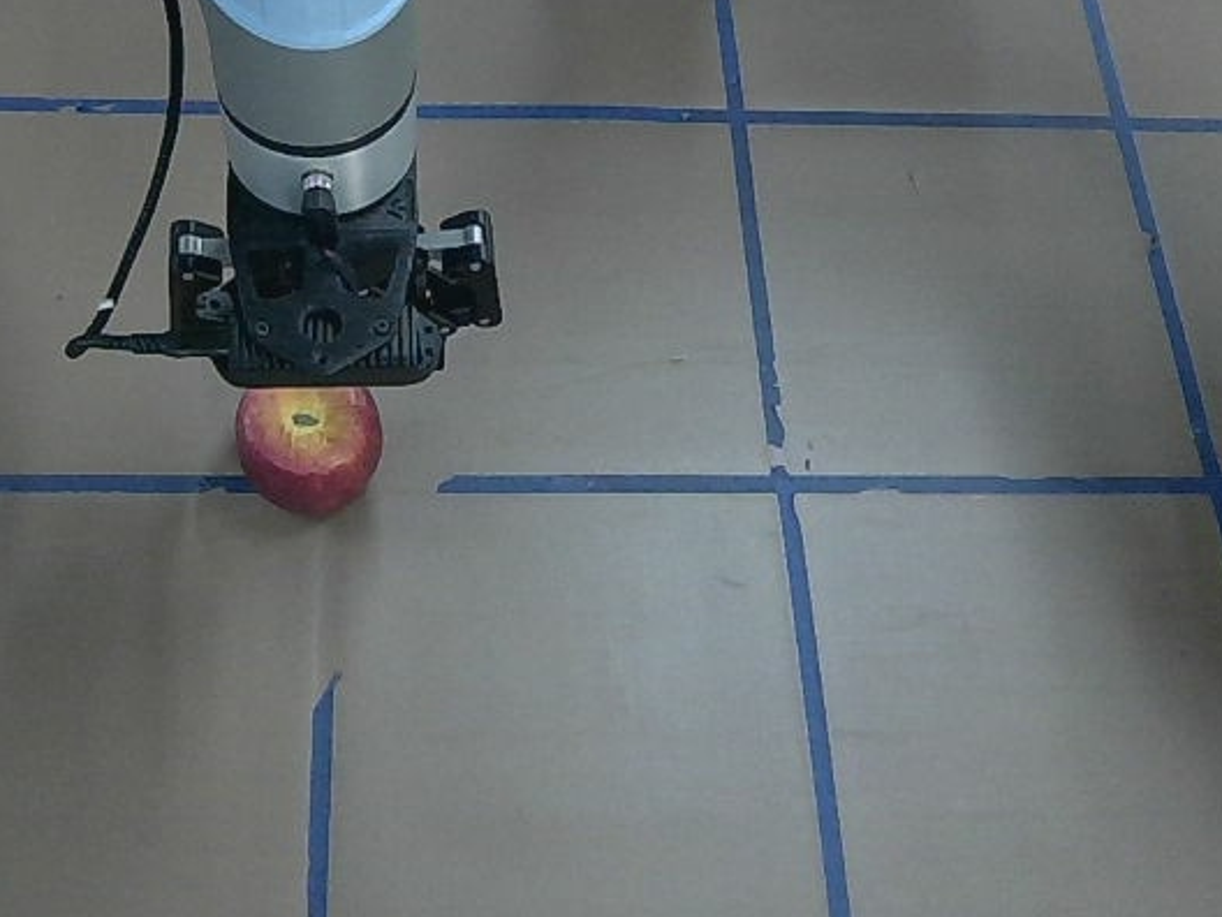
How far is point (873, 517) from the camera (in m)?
0.861
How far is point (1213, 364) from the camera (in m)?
0.910
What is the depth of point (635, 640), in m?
0.819
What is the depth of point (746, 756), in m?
0.794
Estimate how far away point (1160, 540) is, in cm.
86.1
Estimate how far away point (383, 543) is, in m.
0.835
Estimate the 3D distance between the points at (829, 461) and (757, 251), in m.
0.134
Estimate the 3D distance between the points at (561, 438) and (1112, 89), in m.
0.423
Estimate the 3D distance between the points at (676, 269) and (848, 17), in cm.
22.6
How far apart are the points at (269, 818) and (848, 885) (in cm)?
27.7
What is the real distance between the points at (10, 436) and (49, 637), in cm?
11.4
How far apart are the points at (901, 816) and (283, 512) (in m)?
0.339
